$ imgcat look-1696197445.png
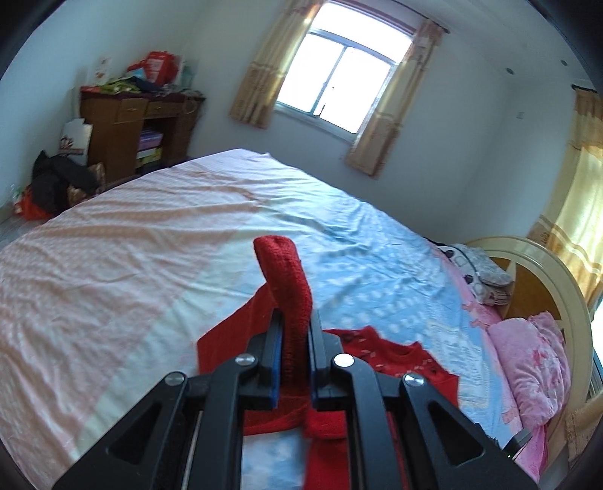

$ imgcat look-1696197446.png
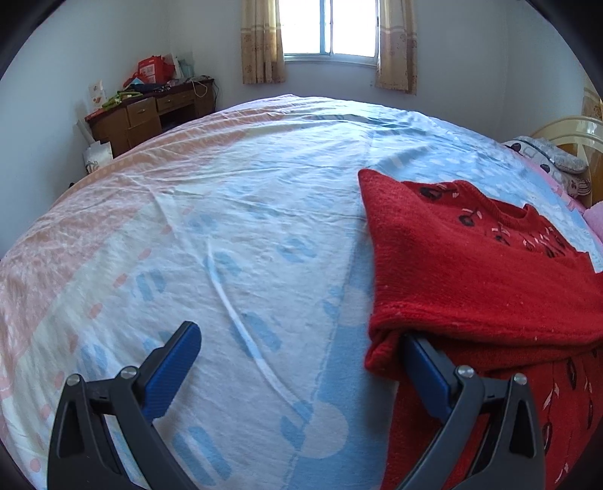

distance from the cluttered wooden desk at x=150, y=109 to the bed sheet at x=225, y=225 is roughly 172.6 cm
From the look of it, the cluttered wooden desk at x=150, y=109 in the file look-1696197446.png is 116.6 cm from the camera.
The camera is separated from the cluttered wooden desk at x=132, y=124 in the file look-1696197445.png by 112.2 cm.
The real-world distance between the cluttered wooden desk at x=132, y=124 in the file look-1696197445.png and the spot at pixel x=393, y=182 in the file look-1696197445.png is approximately 225.8 cm.
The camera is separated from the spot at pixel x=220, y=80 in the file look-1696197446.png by 169.3 cm.
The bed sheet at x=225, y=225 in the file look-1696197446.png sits 18.8 cm from the camera.
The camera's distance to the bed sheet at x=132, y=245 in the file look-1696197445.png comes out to 35.0 cm.
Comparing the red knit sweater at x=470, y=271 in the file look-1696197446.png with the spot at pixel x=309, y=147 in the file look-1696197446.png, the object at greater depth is the spot at pixel x=309, y=147 in the file look-1696197446.png.
